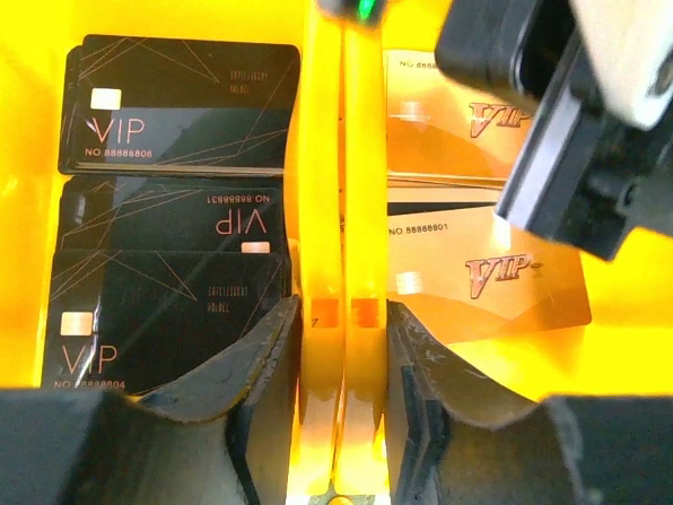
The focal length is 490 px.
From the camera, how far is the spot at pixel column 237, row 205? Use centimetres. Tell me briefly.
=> Looks like 18.6 centimeters.
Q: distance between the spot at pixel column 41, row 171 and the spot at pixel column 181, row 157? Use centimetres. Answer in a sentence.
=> My estimate is 4.8 centimeters.
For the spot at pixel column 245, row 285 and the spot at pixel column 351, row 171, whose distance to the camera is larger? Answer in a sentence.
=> The spot at pixel column 245, row 285 sits farther back.
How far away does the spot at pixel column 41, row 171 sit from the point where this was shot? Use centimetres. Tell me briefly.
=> 17.5 centimeters from the camera.
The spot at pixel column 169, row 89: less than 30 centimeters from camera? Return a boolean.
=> true
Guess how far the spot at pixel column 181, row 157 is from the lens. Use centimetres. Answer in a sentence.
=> The spot at pixel column 181, row 157 sits about 18.7 centimeters away.
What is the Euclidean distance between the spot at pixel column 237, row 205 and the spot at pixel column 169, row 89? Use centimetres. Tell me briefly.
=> Somewhere around 5.3 centimeters.
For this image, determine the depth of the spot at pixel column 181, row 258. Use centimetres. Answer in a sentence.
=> It's about 18.2 centimeters away.
